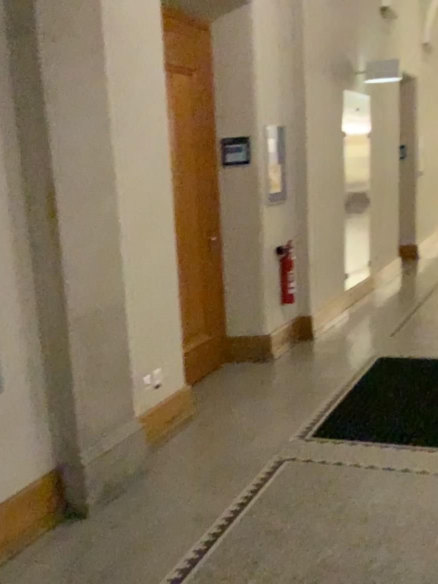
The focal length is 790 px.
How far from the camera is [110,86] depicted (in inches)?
158

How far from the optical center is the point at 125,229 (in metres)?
4.17

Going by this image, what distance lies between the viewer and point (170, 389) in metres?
4.61

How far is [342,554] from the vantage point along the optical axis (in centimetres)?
303

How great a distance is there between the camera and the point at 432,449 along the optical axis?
420 centimetres

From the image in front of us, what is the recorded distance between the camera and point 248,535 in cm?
323

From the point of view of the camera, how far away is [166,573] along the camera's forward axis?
9.56ft

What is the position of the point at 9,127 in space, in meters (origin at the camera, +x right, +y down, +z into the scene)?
(-0.85, -0.67, 3.24)

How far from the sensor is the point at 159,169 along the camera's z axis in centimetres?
443

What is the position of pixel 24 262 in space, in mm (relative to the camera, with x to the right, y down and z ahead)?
(-820, -123, 3316)

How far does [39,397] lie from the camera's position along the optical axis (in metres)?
3.41

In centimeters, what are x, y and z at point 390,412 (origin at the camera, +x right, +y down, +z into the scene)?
(106, 74, 489)
